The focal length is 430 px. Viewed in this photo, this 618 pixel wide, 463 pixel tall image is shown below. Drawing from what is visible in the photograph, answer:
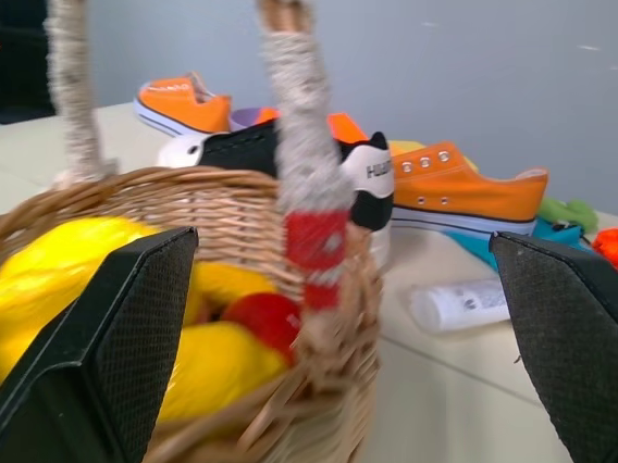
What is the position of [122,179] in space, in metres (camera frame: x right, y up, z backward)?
(-0.112, 0.031, -0.253)

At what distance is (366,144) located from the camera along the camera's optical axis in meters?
0.35

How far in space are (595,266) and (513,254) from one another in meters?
0.02

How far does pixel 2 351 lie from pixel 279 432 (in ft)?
0.35

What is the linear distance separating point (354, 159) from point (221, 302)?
16.2 cm

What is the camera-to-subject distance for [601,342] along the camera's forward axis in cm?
6.5

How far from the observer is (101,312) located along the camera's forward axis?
0.204 ft

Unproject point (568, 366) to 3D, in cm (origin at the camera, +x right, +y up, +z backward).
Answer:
(4.4, -2.3, -7.2)

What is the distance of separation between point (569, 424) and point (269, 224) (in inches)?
8.65

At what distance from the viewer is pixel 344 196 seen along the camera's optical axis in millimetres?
124

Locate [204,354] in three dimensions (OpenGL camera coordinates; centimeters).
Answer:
(-3.5, -4.2, -14.4)

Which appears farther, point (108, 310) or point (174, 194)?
point (174, 194)

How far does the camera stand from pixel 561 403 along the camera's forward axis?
0.244 feet

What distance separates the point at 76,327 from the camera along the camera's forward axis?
0.198 feet

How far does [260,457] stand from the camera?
0.13m

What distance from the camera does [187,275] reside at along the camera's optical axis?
0.10 meters

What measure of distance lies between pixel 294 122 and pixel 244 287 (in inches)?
6.33

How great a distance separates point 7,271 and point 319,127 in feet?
0.50

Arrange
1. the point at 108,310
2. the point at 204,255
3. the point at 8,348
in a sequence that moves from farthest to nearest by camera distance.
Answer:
the point at 204,255 > the point at 8,348 > the point at 108,310

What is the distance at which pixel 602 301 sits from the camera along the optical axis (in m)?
0.07

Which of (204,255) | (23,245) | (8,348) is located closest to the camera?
(8,348)

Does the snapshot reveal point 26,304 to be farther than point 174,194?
No

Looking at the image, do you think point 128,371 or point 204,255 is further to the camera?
point 204,255
